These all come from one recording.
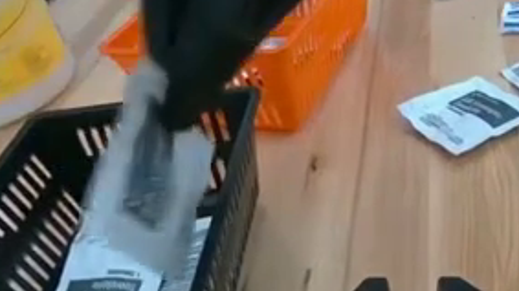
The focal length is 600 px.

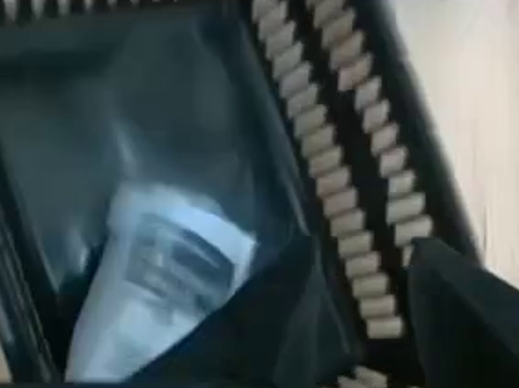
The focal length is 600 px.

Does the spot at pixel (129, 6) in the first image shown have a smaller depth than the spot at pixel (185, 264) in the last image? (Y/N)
N

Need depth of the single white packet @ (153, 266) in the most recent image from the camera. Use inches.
6.6 inches

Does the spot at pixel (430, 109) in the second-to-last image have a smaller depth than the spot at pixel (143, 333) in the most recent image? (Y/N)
N

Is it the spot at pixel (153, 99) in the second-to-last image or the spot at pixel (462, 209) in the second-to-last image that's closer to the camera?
The spot at pixel (153, 99) in the second-to-last image

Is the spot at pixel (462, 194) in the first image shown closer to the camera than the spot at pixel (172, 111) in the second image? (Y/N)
N

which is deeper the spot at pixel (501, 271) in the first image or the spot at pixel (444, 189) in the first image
The spot at pixel (444, 189) in the first image

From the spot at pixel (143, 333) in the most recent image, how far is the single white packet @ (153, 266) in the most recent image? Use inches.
0.7 inches

